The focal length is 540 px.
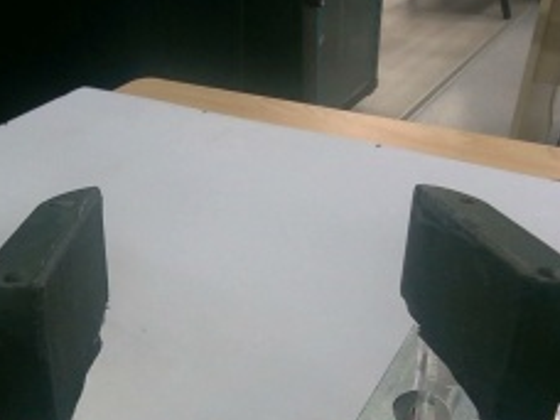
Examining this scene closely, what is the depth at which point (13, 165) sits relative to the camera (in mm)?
503

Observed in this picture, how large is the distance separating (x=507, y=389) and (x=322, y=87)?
182.9 centimetres

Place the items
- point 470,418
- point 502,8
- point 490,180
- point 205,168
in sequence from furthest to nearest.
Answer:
point 502,8 → point 205,168 → point 490,180 → point 470,418

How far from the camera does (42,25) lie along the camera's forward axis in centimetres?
120.6

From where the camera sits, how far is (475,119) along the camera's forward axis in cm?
219.6

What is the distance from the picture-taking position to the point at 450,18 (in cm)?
343.2

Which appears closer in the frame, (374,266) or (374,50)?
(374,266)

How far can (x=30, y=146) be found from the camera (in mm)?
541

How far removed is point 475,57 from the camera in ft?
9.193

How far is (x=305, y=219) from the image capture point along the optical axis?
0.410m

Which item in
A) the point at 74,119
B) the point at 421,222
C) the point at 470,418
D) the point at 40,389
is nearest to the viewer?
the point at 40,389

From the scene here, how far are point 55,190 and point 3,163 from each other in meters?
0.095

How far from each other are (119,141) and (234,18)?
3.415 ft

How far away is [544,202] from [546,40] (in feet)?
4.101

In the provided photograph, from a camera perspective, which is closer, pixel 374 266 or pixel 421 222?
pixel 421 222

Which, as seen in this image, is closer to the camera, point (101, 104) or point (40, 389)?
point (40, 389)

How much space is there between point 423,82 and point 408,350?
248.6 cm

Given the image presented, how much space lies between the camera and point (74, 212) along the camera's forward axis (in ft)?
0.283

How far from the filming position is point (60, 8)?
1248 mm

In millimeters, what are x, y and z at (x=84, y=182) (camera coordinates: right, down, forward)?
(-178, -25, 470)

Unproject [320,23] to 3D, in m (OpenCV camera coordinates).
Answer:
(0.118, -0.574, 1.692)

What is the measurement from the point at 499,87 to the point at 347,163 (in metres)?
2.219

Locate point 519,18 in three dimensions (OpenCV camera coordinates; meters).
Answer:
(1.381, -1.116, 3.333)
